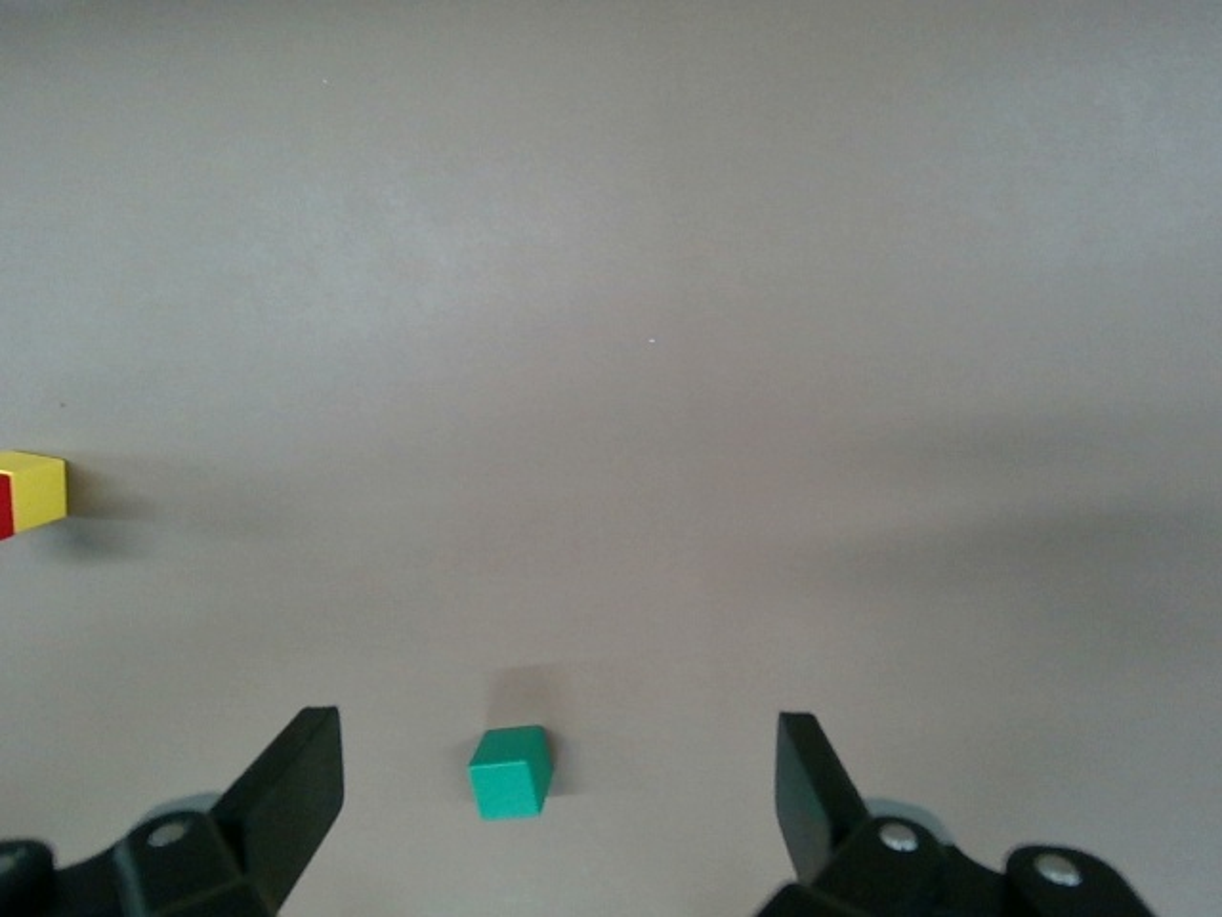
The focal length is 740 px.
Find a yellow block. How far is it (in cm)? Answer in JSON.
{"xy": [41, 476], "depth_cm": 57.8}
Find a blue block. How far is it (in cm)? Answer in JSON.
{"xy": [510, 763], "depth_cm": 56.4}
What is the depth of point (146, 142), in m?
0.54
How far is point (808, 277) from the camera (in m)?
0.51
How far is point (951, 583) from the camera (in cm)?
54.3
